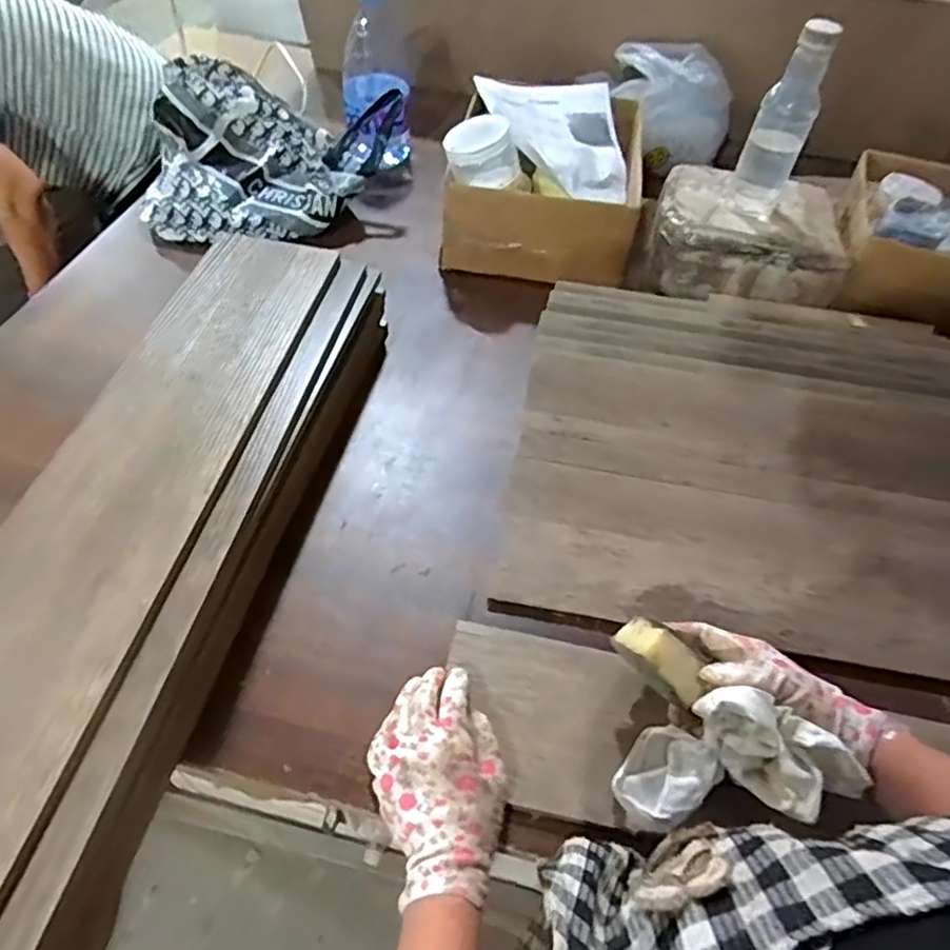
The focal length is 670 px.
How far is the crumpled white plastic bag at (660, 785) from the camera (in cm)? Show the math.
Edges: (702, 739), (628, 828)
Real size ≈ 8.7 cm
Apparent size = sqrt((702 - 628)^2 + (828 - 739)^2) = 116 px
Depth = focal length * real size / apparent size = 670 * 8.7 / 116 = 50.2 cm
